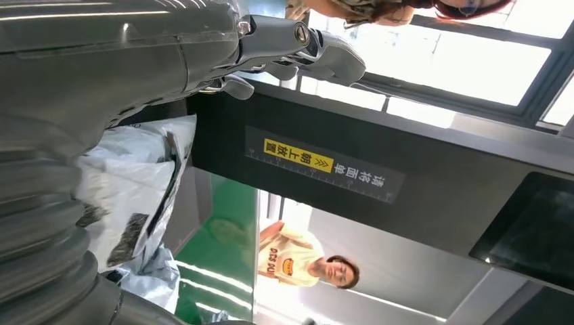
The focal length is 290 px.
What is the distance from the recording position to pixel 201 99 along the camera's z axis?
36.2 centimetres
